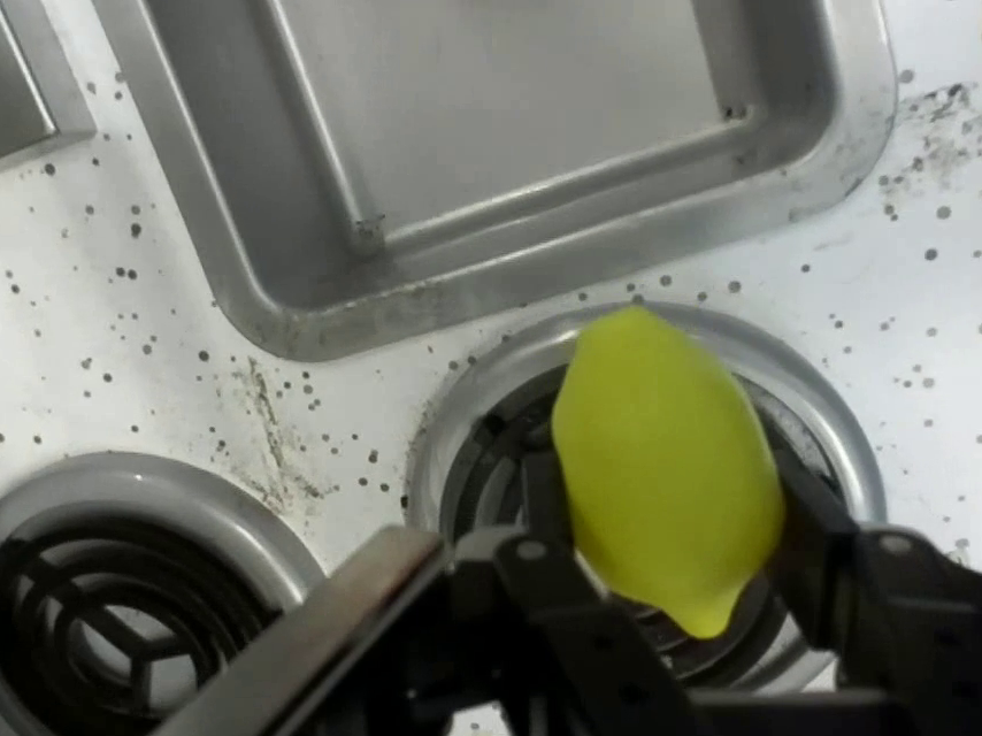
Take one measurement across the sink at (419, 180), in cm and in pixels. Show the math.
True size ≈ 18.5 cm
Endpoints: (168, 180), (861, 180)
Size in pixels = 861 − 168 = 693 px
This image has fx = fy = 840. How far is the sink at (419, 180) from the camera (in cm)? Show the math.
Depth = focal length × true size ÷ size in pixels = 840 × 18.5 ÷ 693 = 22.4 cm
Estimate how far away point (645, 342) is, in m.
0.144
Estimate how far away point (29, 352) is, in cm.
26.5
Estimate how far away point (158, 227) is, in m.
0.247
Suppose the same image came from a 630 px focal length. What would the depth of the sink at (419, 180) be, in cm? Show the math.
Depth = focal length × true size ÷ size in pixels = 630 × 18.5 ÷ 693 = 16.8 cm
